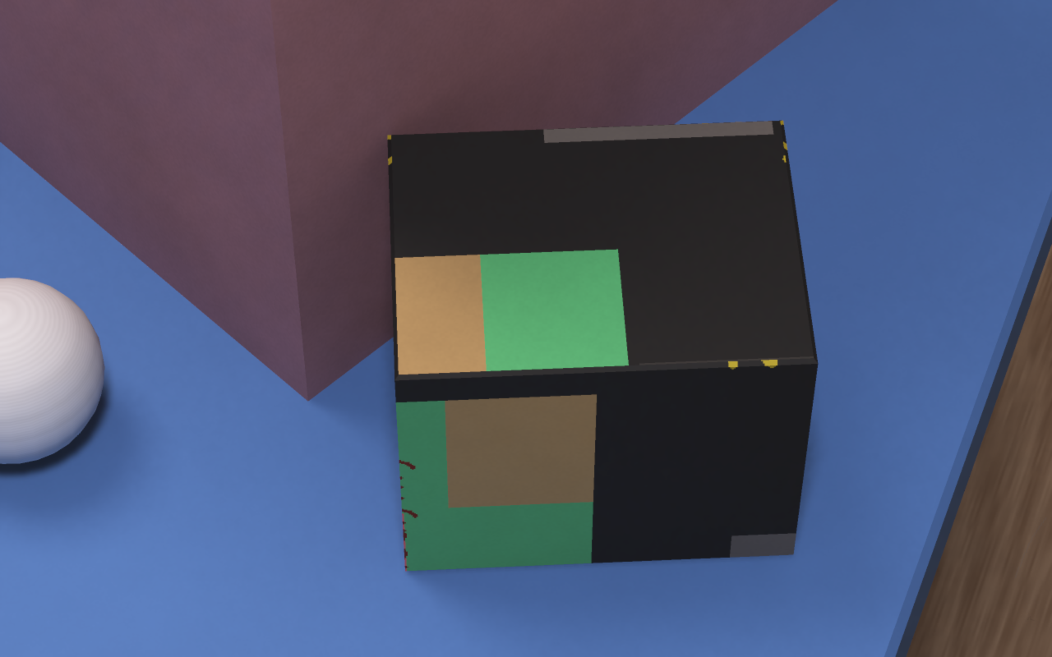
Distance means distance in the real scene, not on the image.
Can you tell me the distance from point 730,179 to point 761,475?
61mm

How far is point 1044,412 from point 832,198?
735 millimetres

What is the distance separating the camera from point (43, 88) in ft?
2.16

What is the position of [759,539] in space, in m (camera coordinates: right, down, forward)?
(0.049, 0.044, 0.619)

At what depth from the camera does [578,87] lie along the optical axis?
0.66m

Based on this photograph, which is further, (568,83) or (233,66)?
(568,83)

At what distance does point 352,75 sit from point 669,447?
0.10m

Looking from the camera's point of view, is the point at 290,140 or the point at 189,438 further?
the point at 189,438

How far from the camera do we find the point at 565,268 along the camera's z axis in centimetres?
58.6

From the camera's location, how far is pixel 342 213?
24.22 inches

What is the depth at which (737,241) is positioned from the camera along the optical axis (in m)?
0.59

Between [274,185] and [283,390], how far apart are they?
0.226 ft

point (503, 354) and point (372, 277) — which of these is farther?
point (372, 277)

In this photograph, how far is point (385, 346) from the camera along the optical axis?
0.66 metres

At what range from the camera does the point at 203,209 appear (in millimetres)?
632

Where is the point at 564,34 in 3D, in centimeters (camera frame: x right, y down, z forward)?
(0.8, -6.4, 64.0)

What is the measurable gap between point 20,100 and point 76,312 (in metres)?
0.07

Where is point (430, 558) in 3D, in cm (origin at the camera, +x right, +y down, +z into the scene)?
(-2.0, 4.8, 61.8)

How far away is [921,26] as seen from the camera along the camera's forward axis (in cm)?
72.2

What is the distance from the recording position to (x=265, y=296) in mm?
634

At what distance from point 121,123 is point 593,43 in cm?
10.5
